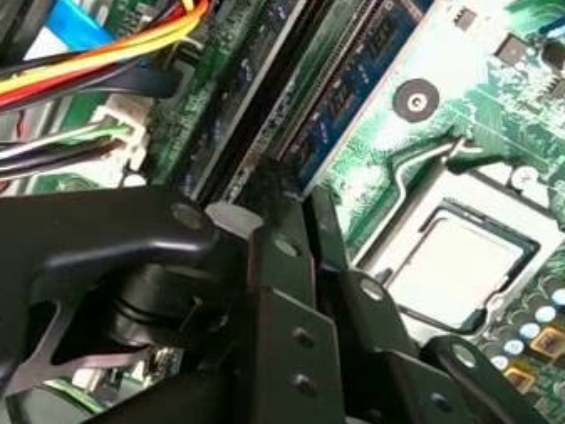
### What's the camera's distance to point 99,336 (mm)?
111 millimetres

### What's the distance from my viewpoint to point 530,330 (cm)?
21.1 centimetres

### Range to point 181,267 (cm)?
11.1 centimetres

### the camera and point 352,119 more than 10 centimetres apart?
yes

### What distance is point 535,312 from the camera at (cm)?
20.8 centimetres

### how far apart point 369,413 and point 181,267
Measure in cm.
3.8 centimetres

